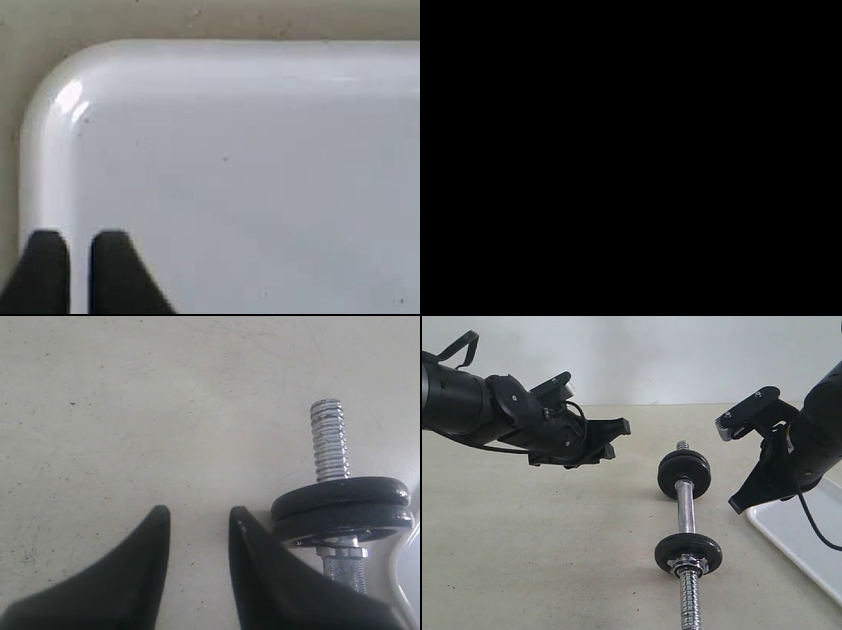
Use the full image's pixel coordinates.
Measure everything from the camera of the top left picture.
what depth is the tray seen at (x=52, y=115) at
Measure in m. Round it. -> 0.21
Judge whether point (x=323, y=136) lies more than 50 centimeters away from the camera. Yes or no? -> no
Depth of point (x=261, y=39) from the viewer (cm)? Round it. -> 25
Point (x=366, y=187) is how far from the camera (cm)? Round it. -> 27
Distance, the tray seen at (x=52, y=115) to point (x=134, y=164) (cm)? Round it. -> 3
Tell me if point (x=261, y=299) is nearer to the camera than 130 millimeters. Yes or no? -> no
